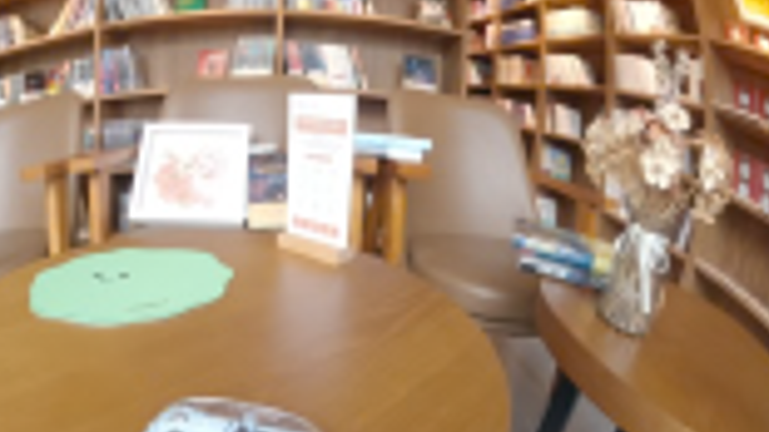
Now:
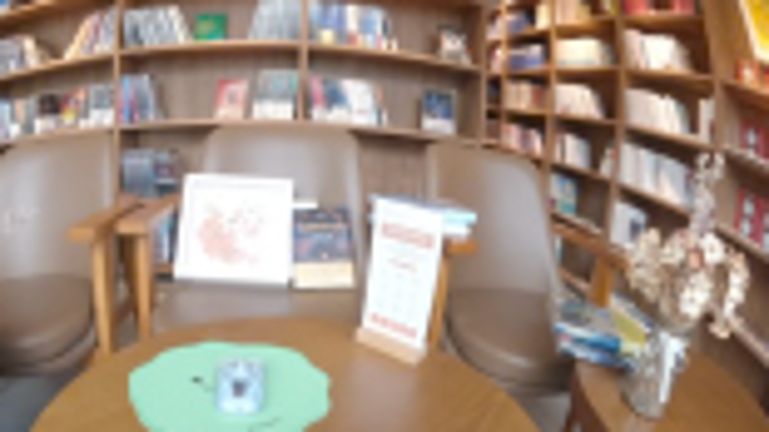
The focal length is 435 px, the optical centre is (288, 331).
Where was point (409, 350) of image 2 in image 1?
[331, 250]
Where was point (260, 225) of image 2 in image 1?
[216, 169]
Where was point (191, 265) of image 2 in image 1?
[146, 208]
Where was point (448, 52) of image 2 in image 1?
[428, 16]
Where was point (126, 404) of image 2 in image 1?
[24, 296]
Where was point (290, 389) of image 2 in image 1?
[184, 277]
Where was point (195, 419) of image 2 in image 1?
[82, 304]
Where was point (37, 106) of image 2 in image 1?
[23, 82]
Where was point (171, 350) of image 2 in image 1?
[86, 256]
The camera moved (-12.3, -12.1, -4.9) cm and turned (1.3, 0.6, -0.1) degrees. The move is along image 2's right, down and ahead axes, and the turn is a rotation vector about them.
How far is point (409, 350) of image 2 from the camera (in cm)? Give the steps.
Same point in image 1: (331, 250)
Lens distortion: small
Corrected for the turn = (331, 250) rotated by (-1.3, -0.6, 0.1) degrees = (326, 260)
Shift in y = 260 − 350 = -90 px
Pixels from centre = 260 − 331 = -71 px
Depth = (focal length × move down − pixels from centre × move ahead) / shift = (435 × (-12.1) − (-71) × (-4.9)) / (-90) = (-5263.5 − 347.9) / (-90) = -5611.4 / (-90) = 62.3 cm
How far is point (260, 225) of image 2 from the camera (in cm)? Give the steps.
Same point in image 1: (216, 169)
Lens distortion: too large to triangulate
Depth ≈ 112.1 cm
